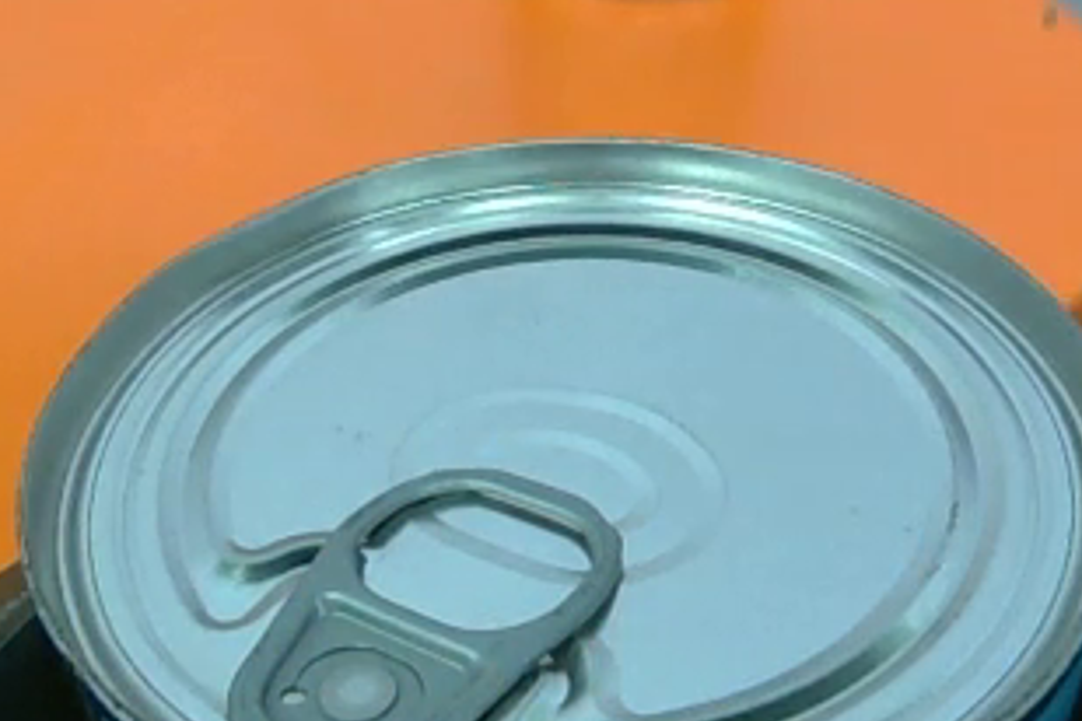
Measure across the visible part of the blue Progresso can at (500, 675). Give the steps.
Real size ≈ 6.5 cm
Edges: (82, 675), (1080, 675)
Apparent size = 1080 - 82 = 998 px
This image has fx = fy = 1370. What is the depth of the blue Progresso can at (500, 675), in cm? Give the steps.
Distance from the camera = focal length × real size / apparent size = 1370 × 6.5 / 998 = 8.9 cm
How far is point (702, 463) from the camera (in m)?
0.103
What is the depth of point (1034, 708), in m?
0.087
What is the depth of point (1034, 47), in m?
0.360
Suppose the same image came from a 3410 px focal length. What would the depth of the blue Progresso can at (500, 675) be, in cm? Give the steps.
Distance from the camera = focal length × real size / apparent size = 3410 × 6.5 / 998 = 22.2 cm
